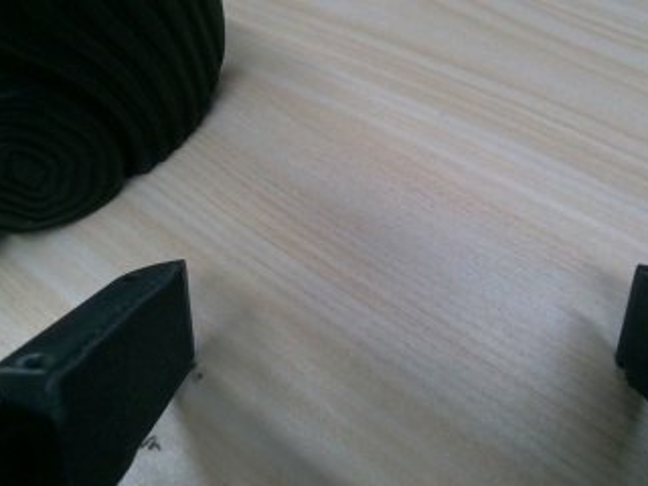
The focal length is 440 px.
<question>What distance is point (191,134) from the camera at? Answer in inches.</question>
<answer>5 in.</answer>
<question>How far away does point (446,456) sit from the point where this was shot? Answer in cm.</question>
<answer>9 cm.</answer>
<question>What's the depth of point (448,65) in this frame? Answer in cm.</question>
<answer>14 cm.</answer>
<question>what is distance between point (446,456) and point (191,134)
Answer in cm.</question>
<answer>11 cm.</answer>
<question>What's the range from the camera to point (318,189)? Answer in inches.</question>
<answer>5 in.</answer>
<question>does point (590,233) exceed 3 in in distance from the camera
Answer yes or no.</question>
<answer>Yes.</answer>
